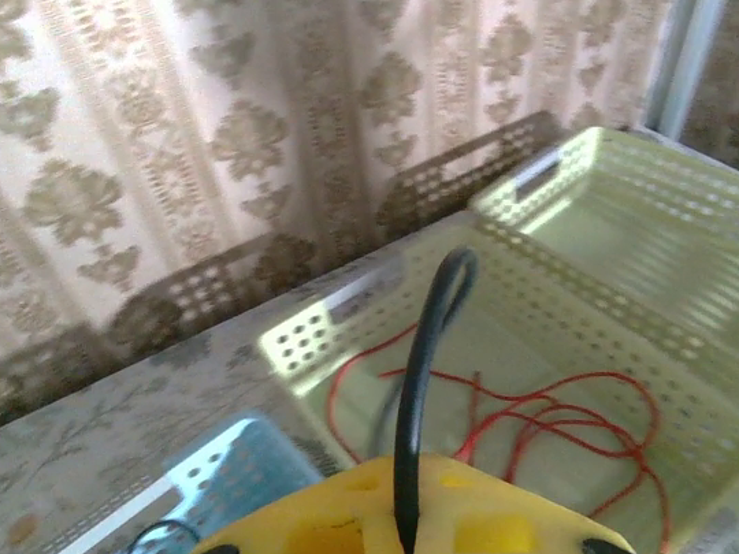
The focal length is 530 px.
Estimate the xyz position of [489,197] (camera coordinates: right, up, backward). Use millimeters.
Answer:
(112, 74, -494)

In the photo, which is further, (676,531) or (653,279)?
(653,279)

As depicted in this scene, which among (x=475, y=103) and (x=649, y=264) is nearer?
(x=649, y=264)

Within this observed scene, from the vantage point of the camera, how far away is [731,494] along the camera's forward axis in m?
0.28

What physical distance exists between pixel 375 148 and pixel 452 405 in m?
0.26

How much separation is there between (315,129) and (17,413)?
0.37 m

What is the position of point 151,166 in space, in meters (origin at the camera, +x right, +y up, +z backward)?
(-0.170, 0.086, -0.426)

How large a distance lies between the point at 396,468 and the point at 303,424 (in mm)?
363

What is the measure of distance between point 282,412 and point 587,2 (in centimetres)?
52.5

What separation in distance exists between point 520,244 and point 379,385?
168 mm

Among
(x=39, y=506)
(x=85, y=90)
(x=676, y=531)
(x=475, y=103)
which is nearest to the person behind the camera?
(x=676, y=531)

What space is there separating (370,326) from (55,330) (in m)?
0.27

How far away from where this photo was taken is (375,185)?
21.77 inches

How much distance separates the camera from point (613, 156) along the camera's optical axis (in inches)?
22.36

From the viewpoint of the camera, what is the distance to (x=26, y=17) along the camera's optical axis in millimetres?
338

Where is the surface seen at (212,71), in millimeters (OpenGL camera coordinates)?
(-118, 155, -410)

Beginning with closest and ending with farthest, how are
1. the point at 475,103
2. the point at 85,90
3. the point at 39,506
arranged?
the point at 85,90 → the point at 39,506 → the point at 475,103

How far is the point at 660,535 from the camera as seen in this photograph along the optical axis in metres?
0.34

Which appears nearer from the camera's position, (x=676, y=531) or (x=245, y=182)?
(x=676, y=531)

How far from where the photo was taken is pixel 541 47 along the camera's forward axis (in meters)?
0.56

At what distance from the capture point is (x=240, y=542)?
65mm

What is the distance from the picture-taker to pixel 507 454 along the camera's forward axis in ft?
1.28

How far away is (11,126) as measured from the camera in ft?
1.20
